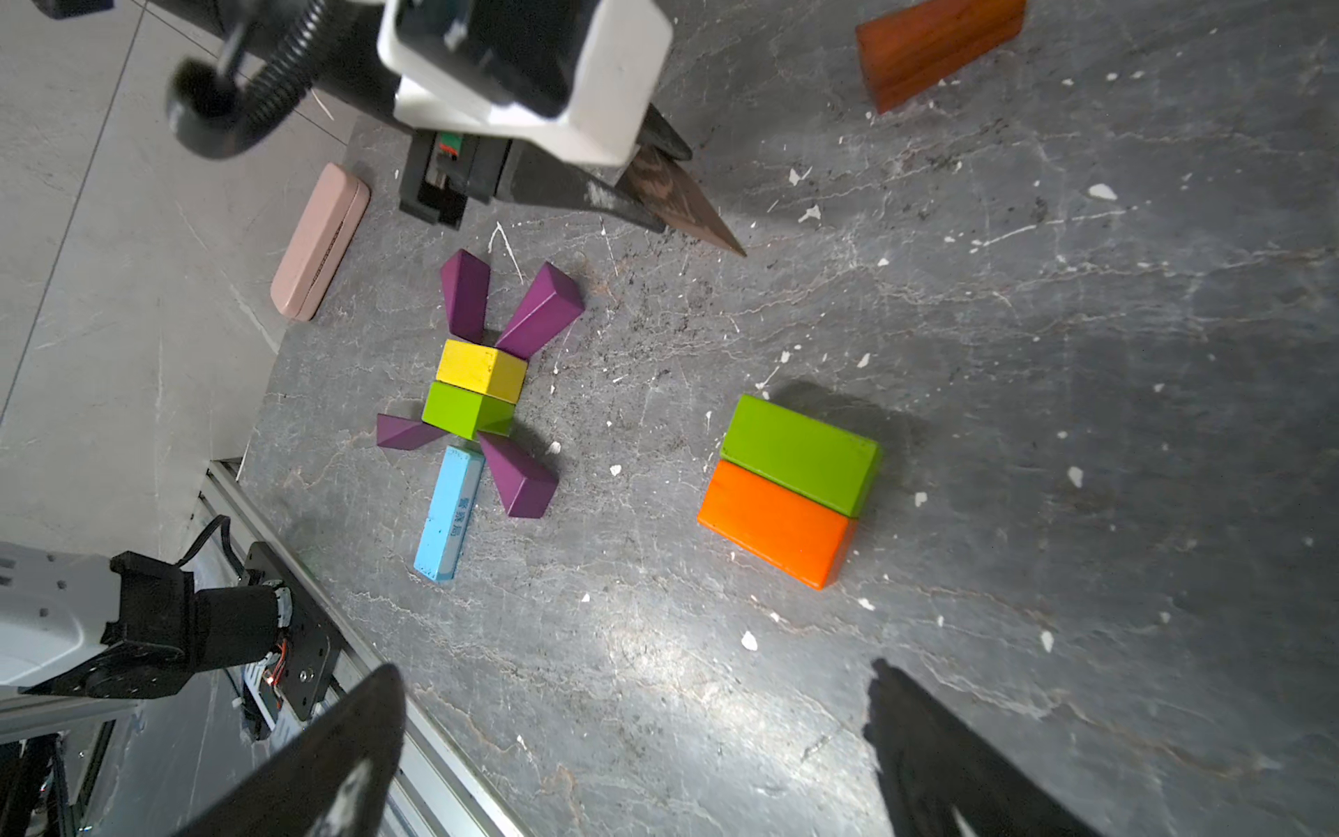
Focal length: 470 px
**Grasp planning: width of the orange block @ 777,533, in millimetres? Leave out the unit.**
30

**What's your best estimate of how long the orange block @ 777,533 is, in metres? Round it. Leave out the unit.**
0.06

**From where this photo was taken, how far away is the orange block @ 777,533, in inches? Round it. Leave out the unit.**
8

